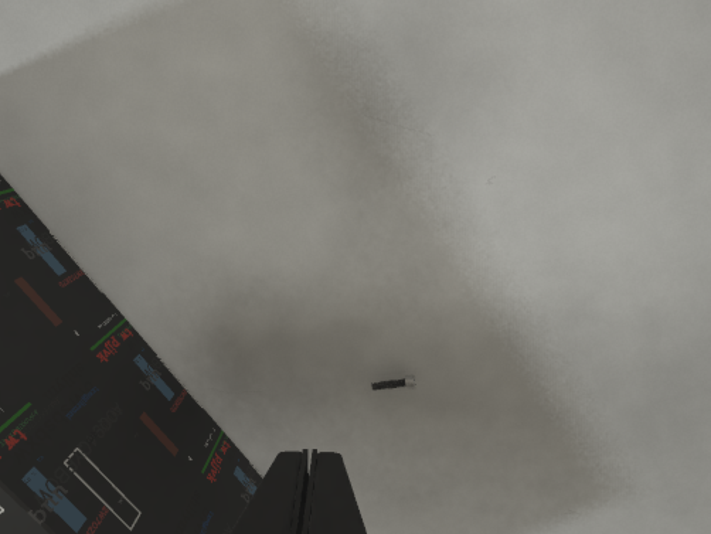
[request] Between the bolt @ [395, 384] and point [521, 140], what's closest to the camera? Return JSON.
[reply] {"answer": "point [521, 140]"}
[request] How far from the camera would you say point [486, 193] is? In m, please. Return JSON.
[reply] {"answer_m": 0.196}
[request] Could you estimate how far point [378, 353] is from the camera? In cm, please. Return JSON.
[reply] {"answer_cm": 22.2}
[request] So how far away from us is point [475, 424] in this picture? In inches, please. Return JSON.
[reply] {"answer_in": 9.1}
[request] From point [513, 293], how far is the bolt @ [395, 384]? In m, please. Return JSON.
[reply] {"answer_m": 0.063}
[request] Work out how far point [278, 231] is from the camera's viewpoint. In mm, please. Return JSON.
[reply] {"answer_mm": 206}
